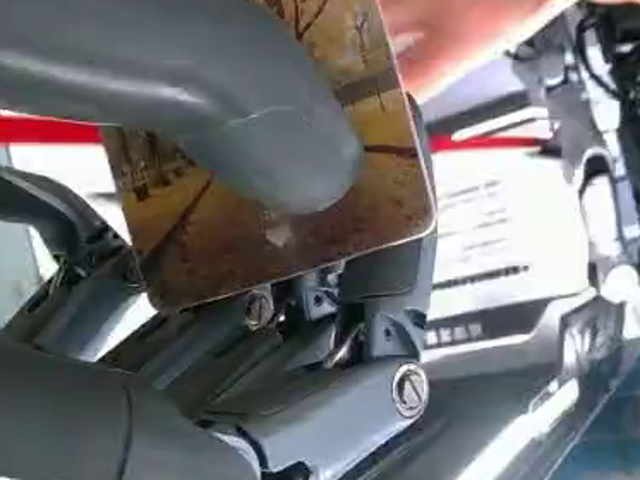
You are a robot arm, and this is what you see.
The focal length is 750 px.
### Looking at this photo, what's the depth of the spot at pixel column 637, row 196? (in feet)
approx. 6.0 feet

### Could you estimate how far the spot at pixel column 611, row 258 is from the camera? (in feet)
approx. 5.8 feet

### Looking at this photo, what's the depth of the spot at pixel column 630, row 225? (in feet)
approx. 5.9 feet

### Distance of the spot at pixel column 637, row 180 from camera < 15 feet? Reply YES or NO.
YES

